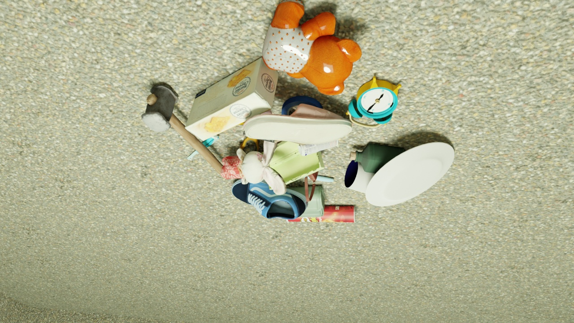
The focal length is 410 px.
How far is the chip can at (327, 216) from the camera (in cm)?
129.4
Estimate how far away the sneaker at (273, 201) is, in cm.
115.9
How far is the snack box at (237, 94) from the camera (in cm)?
87.4
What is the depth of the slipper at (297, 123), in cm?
88.9
